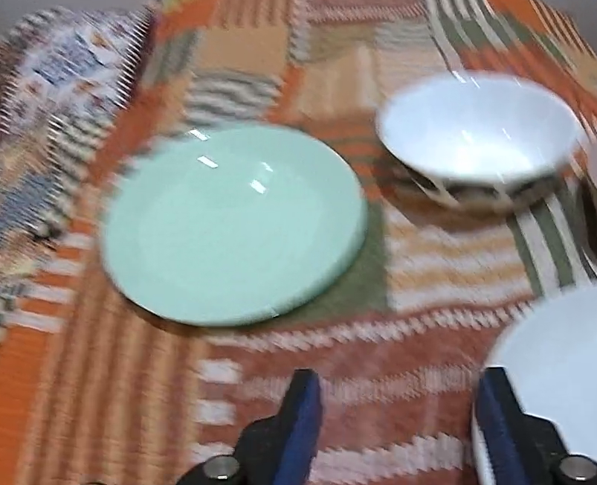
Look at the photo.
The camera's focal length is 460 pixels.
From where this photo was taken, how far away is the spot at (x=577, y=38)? Somewhere near 63.3 cm.
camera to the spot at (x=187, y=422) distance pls Roughly 22.9 cm.
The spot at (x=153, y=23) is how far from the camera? Around 67.2 cm.
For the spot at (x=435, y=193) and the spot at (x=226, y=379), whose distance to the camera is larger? The spot at (x=435, y=193), I'd say.
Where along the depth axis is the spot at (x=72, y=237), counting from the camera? Roughly 34.6 cm from the viewpoint.
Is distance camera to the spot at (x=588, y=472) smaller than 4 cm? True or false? false
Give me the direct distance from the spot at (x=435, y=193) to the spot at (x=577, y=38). About 60.8 cm apart.
